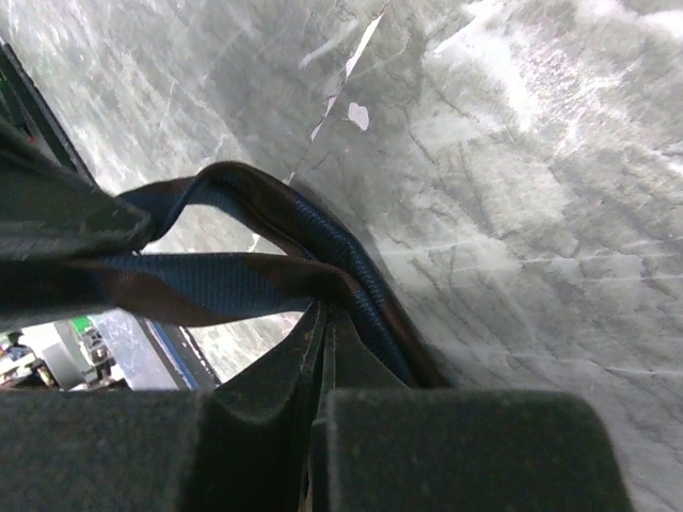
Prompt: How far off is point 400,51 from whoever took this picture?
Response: About 9.6 cm

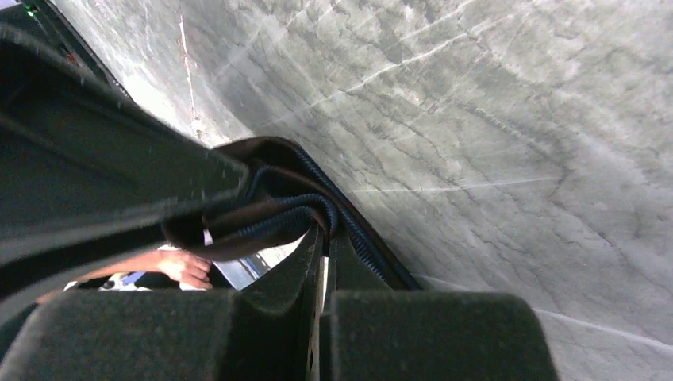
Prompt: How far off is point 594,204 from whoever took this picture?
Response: About 6.5 cm

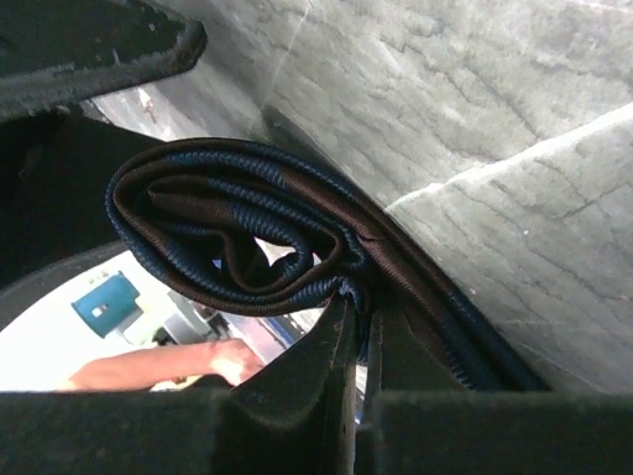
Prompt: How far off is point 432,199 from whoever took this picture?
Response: About 10.4 cm

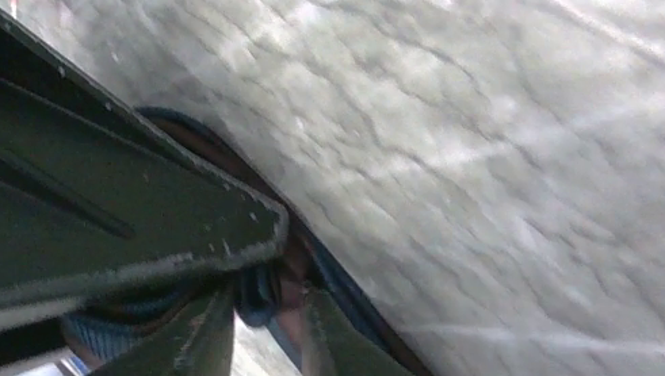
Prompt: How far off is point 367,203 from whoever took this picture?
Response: About 12.5 cm

